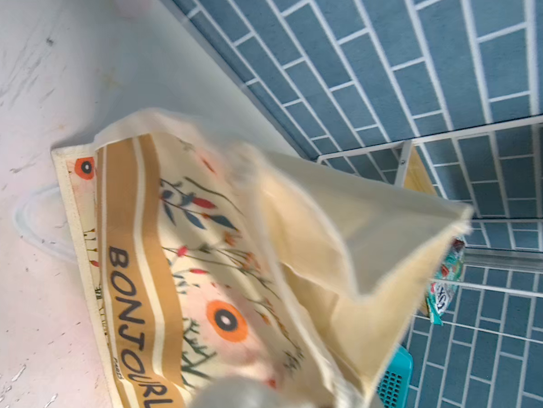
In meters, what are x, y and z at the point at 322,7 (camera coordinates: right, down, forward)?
(0.050, -0.197, 0.378)

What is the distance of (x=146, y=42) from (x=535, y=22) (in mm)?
390

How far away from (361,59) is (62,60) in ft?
1.142

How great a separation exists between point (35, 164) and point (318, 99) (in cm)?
40.2

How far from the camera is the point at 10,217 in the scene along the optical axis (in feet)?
0.801

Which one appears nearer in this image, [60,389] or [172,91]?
[60,389]

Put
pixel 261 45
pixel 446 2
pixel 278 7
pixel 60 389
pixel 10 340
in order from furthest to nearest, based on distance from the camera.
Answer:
pixel 261 45
pixel 278 7
pixel 446 2
pixel 60 389
pixel 10 340

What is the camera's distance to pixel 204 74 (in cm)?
43.0

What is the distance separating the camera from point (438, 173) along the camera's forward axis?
2.042 feet

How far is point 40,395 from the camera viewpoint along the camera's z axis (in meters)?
0.253

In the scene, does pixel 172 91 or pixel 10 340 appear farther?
pixel 172 91

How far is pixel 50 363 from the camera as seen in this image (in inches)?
10.28

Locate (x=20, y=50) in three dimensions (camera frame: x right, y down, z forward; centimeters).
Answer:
(-23.4, -13.4, 26.1)

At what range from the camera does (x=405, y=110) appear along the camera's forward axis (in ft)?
1.634

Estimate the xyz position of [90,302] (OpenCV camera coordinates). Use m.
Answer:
(-0.201, 0.101, 0.294)

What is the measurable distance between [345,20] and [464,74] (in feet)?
0.507

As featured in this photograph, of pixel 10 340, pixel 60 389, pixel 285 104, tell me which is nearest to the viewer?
pixel 10 340

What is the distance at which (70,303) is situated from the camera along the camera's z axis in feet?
0.918

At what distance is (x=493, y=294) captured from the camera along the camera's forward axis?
2.621 feet

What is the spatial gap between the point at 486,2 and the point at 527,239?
58.3 centimetres

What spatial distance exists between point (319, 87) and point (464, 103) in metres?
0.182

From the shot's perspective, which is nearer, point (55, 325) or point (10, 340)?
point (10, 340)

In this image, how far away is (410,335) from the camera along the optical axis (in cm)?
83.3
